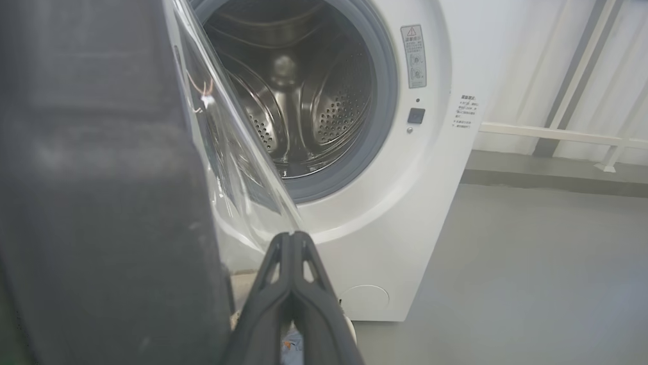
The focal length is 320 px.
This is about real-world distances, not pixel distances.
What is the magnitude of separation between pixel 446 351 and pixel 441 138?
0.44 metres

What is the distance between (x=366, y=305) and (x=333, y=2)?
1.748ft

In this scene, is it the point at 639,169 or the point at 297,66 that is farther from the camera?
the point at 639,169

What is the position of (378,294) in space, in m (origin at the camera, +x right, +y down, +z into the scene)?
(0.103, 0.218, 0.629)

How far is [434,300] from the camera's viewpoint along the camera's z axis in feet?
2.52

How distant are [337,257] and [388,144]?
21.9cm

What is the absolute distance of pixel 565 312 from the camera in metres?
0.79

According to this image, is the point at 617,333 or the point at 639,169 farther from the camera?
the point at 639,169

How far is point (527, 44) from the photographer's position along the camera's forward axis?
1.29 m

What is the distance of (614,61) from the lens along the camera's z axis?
4.179ft

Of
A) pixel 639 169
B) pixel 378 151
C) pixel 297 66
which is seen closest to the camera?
pixel 378 151

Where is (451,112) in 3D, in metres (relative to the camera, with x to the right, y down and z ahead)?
(0.178, -0.098, 0.467)

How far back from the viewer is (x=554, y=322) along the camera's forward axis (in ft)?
2.48

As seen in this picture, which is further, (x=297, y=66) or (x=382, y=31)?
(x=297, y=66)

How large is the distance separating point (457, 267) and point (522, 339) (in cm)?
22.3

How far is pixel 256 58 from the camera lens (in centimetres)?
64.6

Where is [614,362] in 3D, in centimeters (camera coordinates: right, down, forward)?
(60.1, 37.2, 67.4)

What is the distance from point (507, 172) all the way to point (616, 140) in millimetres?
513

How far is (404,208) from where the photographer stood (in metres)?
0.54

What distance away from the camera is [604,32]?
122.5 centimetres

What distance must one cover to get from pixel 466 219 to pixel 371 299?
632mm

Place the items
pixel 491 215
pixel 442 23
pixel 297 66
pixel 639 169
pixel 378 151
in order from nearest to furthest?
pixel 442 23 < pixel 378 151 < pixel 297 66 < pixel 491 215 < pixel 639 169

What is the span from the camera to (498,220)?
114.0cm
